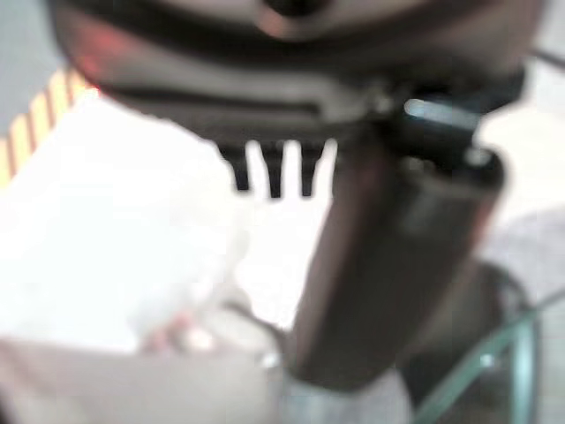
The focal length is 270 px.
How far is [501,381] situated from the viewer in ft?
0.566

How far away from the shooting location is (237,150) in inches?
4.91

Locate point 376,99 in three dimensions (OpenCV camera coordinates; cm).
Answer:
(1.3, -1.9, 4.1)

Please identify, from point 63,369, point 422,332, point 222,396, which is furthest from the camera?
point 222,396

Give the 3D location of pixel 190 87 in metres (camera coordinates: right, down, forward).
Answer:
(-0.015, -0.020, 0.039)

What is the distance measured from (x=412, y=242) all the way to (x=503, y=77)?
0.094 feet

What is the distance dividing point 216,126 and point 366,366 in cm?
7.5

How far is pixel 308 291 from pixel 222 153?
0.085 meters

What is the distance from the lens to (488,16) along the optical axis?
32mm

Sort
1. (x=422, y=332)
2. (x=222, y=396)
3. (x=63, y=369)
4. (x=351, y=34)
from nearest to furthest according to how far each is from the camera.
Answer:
(x=351, y=34)
(x=422, y=332)
(x=63, y=369)
(x=222, y=396)

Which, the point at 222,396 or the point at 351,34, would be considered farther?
the point at 222,396

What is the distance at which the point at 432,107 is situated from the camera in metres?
0.042

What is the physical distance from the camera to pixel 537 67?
64.2 cm

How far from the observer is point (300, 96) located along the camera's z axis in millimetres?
40

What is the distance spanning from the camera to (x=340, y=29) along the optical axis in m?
0.034

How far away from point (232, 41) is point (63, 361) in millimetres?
129

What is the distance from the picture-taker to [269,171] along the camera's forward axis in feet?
0.417

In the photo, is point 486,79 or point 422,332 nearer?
point 486,79

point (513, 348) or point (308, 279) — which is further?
point (513, 348)

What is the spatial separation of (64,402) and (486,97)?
0.451 ft

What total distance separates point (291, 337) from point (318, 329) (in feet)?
0.069

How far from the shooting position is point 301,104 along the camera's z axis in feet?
0.139

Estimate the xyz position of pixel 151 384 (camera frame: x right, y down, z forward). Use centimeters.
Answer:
(-6.6, 7.3, 12.3)
